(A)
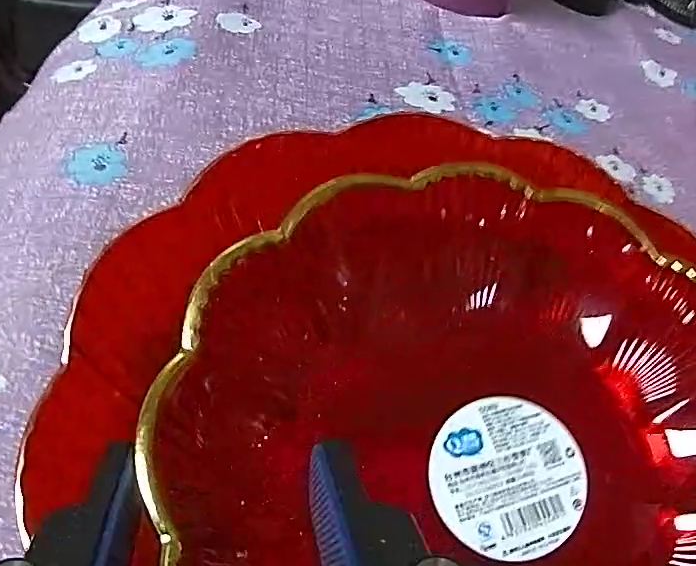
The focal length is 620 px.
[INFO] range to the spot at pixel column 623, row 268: 17.0 cm
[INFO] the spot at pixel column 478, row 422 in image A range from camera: 15.8 cm
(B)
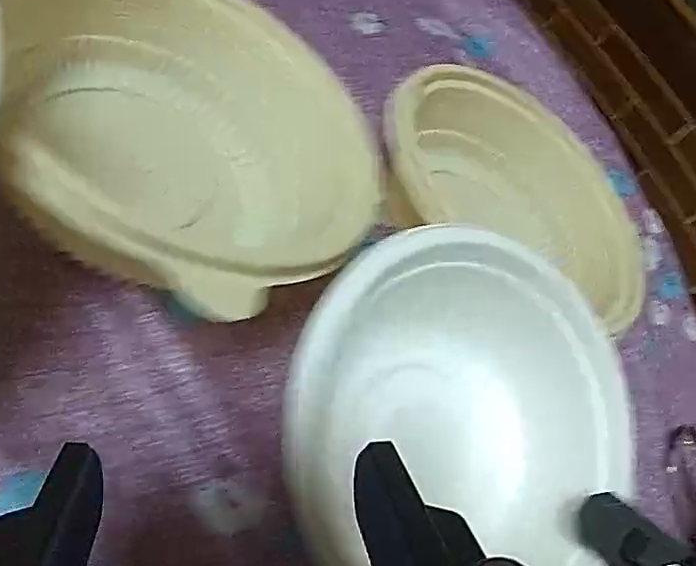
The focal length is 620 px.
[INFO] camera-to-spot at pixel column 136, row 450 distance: 16.6 cm
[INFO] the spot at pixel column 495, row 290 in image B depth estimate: 21.2 cm
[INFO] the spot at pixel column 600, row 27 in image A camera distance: 37.6 cm
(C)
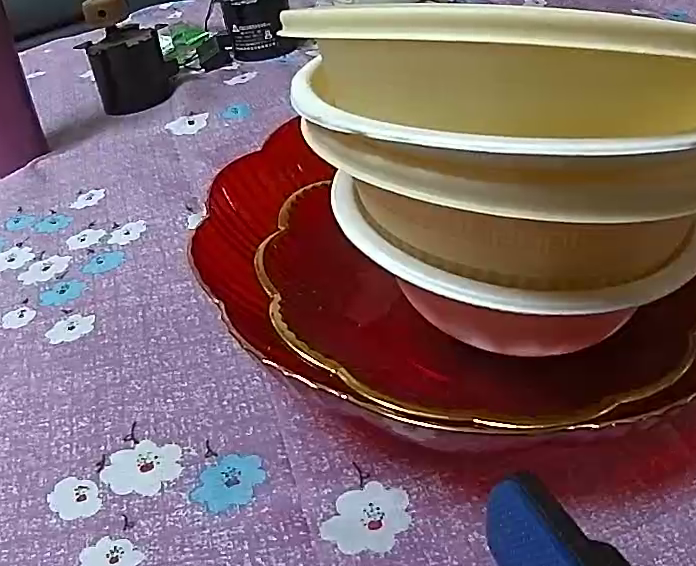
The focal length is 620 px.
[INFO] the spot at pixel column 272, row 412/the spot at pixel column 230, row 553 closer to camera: The spot at pixel column 230, row 553
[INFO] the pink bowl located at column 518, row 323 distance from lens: 16.5 cm
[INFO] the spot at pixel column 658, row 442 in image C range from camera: 17.3 cm
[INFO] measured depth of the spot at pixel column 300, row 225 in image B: 20.5 cm
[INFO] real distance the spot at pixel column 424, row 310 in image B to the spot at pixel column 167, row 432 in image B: 9.3 cm
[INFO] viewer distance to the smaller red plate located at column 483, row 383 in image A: 16.4 cm
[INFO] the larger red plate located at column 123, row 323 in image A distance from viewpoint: 12.6 cm
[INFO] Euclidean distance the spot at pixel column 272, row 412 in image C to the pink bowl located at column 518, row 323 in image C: 8.6 cm
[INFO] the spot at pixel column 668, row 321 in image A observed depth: 16.7 cm
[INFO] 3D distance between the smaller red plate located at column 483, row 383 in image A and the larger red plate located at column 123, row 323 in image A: 9.6 cm
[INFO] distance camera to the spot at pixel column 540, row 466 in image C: 17.3 cm
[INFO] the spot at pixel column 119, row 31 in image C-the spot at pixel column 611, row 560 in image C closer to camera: The spot at pixel column 611, row 560 in image C
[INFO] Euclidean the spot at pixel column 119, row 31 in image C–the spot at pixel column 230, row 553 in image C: 42.6 cm
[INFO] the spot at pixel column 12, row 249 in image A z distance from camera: 17.3 cm
